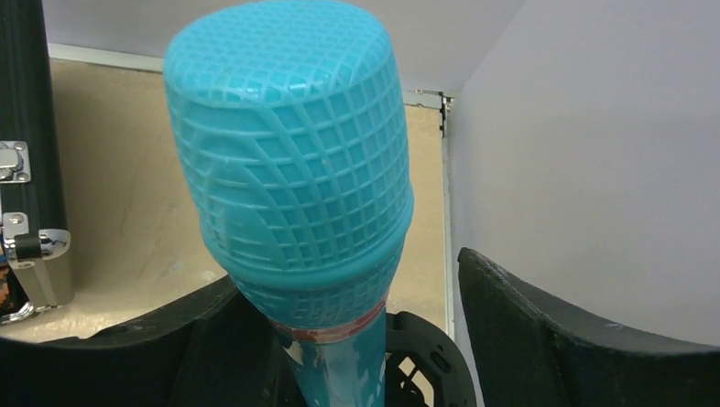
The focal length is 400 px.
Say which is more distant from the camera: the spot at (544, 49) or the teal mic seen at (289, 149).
The spot at (544, 49).
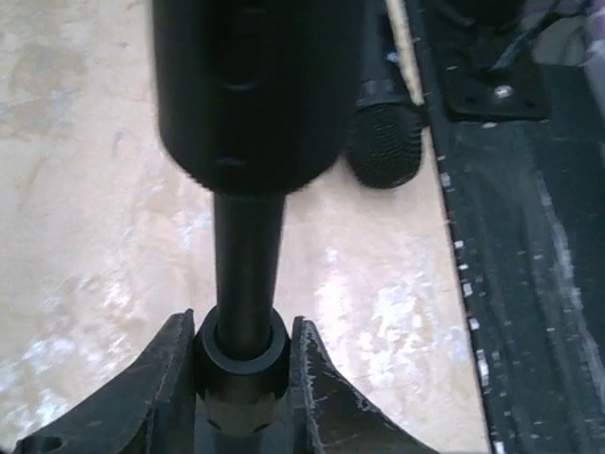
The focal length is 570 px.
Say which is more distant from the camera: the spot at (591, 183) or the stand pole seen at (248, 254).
The spot at (591, 183).
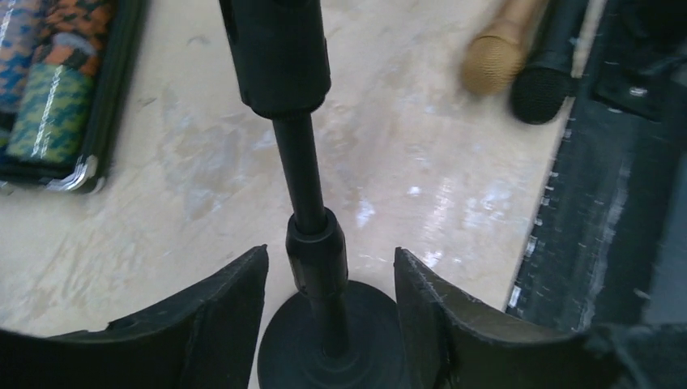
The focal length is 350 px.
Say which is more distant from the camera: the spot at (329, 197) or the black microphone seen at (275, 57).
The spot at (329, 197).
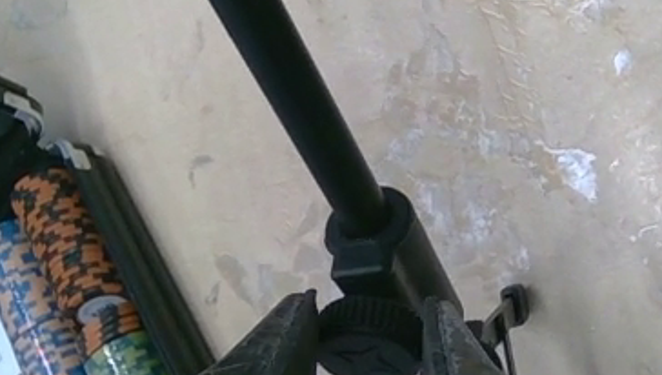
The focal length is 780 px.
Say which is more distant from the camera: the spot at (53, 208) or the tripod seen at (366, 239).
The spot at (53, 208).
